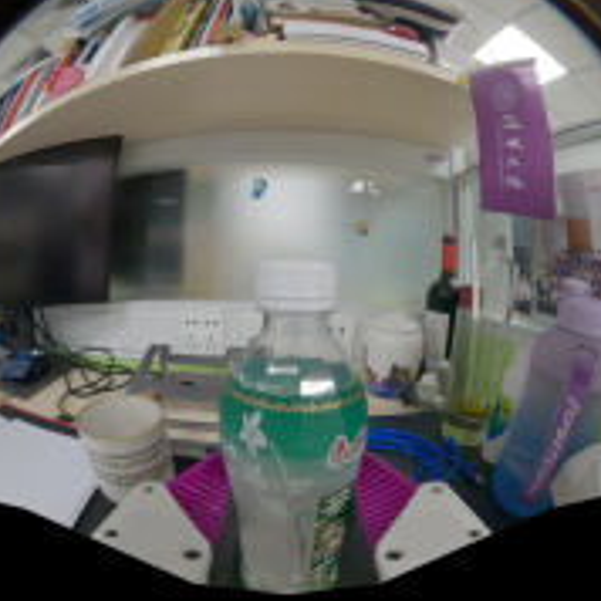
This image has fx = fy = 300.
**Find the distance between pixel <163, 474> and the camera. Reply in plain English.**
0.208m, roughly.

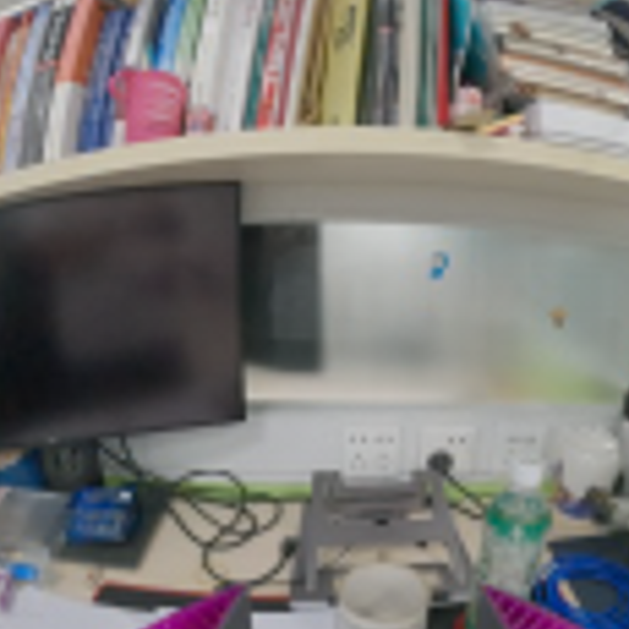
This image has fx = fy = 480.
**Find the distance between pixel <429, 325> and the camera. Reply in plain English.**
0.674m, roughly.

